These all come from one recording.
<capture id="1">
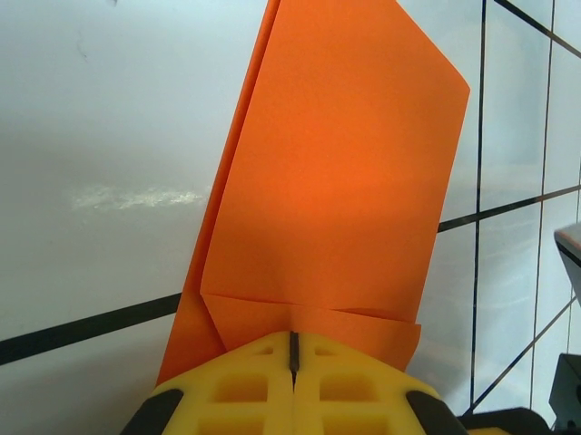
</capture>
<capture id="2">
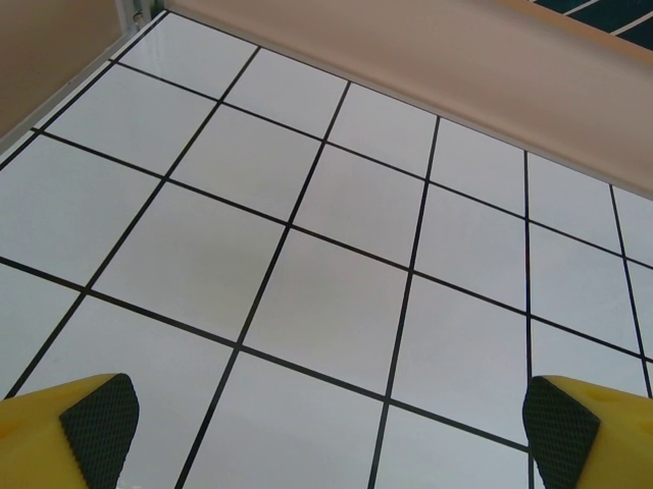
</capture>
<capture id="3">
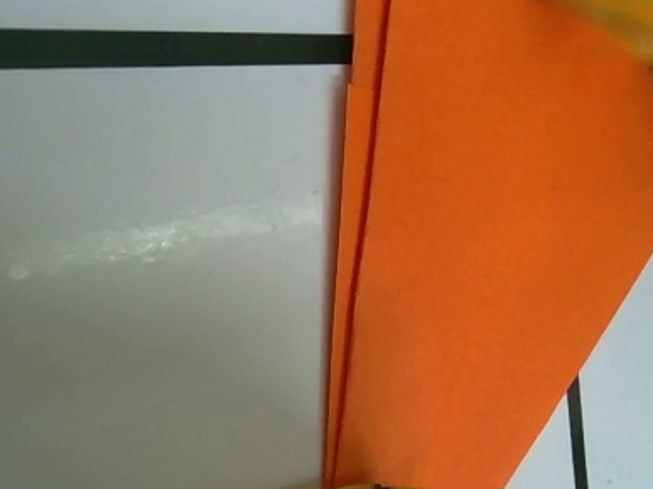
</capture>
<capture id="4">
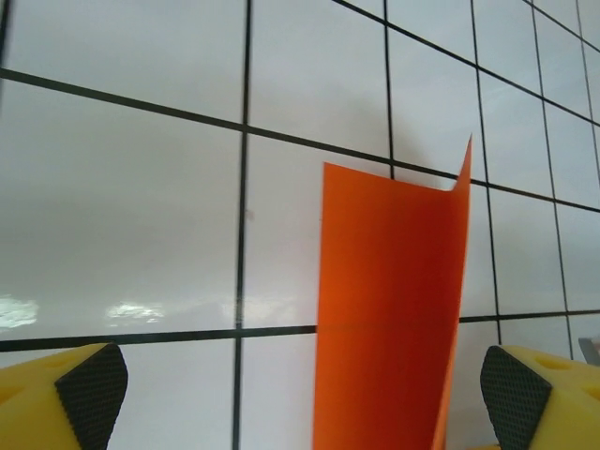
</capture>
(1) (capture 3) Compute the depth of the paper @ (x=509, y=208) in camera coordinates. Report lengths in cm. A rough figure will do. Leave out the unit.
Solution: 11
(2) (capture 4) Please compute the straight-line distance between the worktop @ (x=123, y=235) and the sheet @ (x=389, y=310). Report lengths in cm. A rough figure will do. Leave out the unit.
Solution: 15
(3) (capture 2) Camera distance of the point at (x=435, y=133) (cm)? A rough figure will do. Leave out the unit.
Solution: 41
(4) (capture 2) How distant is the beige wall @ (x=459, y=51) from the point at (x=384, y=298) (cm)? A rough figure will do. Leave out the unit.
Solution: 28
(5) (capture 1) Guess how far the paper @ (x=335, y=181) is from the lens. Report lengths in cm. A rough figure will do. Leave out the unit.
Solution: 10
